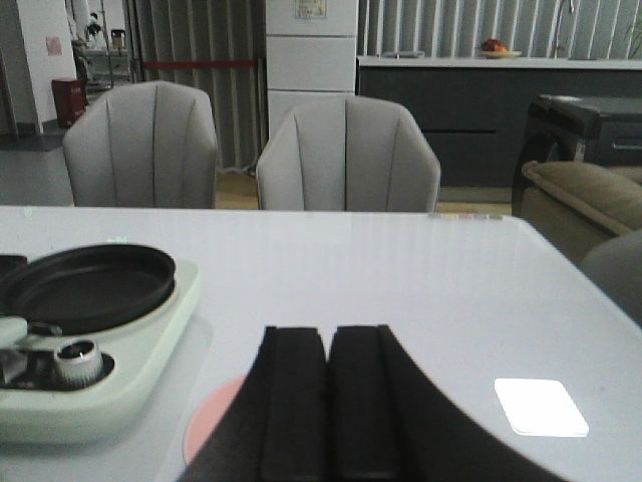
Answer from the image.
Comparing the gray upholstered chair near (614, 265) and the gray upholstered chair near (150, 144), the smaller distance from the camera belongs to the gray upholstered chair near (614, 265).
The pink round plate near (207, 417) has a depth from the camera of 14 inches.
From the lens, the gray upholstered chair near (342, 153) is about 54 inches away.
